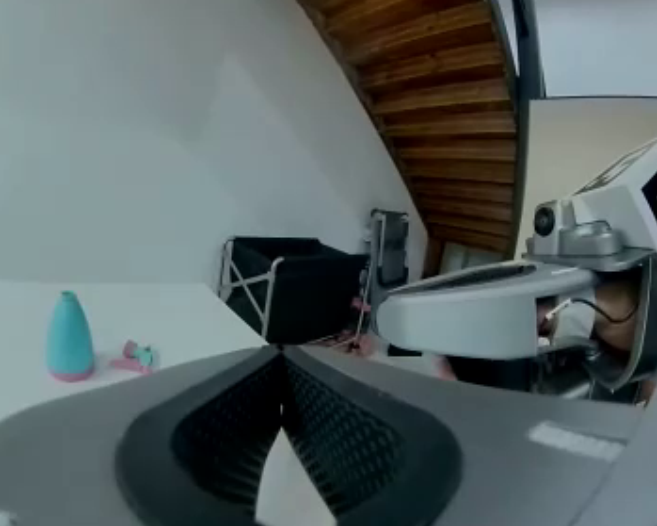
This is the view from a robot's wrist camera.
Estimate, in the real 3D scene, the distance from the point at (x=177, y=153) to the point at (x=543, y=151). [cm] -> 184.3
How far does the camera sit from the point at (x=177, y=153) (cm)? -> 125.0
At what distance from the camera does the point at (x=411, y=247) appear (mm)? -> 3276
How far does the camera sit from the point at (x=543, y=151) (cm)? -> 119.1
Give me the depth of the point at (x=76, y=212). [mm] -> 983
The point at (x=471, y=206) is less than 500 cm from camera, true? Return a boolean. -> true
